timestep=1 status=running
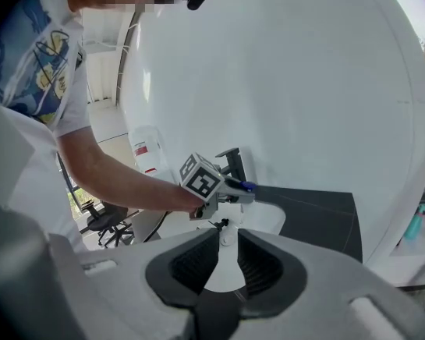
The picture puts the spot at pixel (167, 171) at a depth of 106.9 centimetres.
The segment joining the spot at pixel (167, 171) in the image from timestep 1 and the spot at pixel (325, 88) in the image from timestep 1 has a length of 115.6 centimetres.
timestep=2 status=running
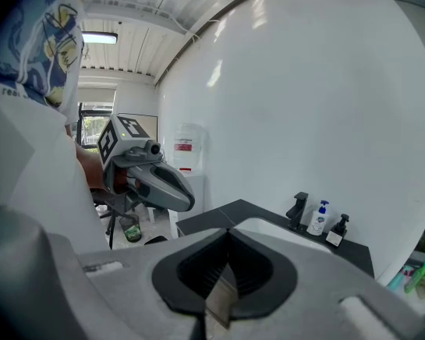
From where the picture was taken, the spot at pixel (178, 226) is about 48.6 centimetres away.
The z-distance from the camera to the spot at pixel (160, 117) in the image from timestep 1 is 88.1 centimetres.
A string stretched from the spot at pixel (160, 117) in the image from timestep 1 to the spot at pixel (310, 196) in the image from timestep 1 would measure 106.1 centimetres.
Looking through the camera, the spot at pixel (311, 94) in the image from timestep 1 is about 22.9 centimetres away.
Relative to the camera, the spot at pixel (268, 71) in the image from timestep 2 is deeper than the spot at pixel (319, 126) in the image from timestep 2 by 13.6 centimetres.
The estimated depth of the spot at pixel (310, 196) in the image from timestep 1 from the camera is 29.7 centimetres.
